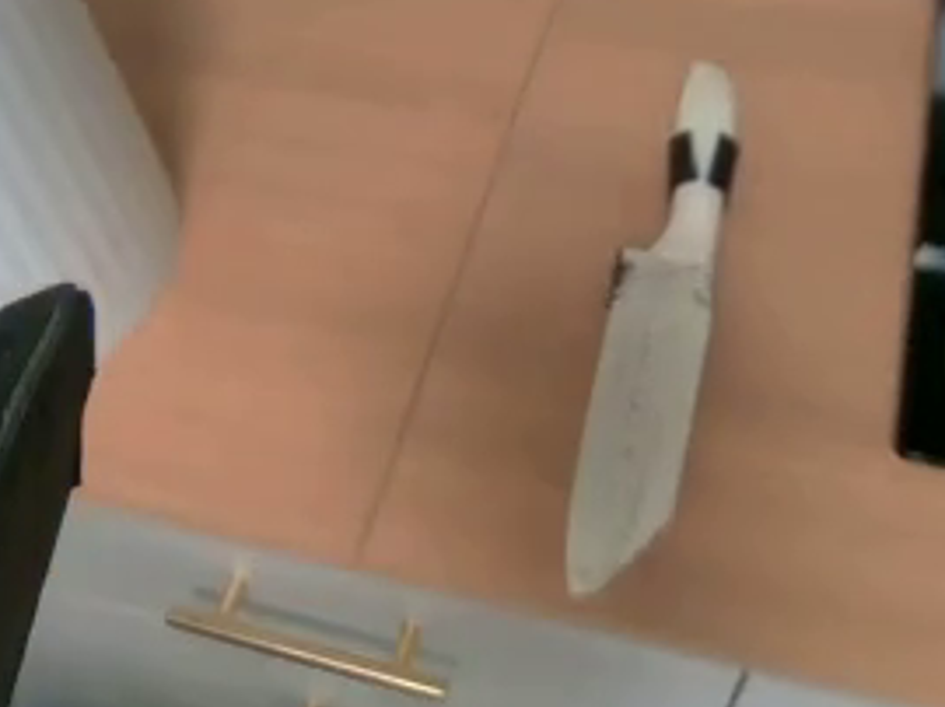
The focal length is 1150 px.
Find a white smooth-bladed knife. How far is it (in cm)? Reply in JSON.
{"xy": [666, 278], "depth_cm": 49.3}
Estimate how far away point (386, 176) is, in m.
0.55
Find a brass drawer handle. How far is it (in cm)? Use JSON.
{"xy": [215, 621], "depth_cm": 59.2}
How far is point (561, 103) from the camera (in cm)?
56.7
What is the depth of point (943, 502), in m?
0.45
